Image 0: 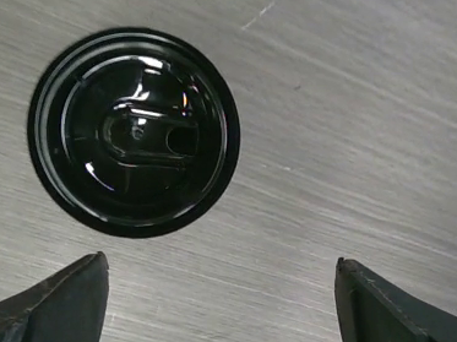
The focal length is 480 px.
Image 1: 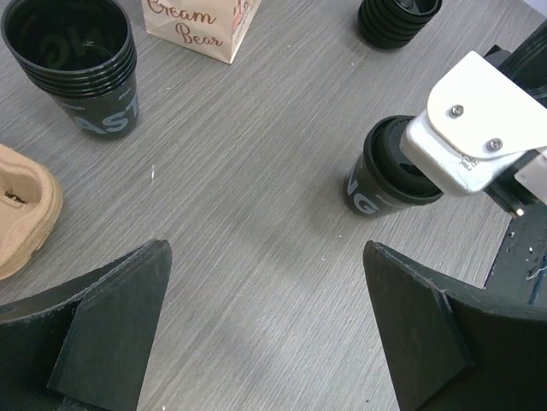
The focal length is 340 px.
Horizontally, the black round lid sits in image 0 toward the left.
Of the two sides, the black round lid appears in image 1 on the right.
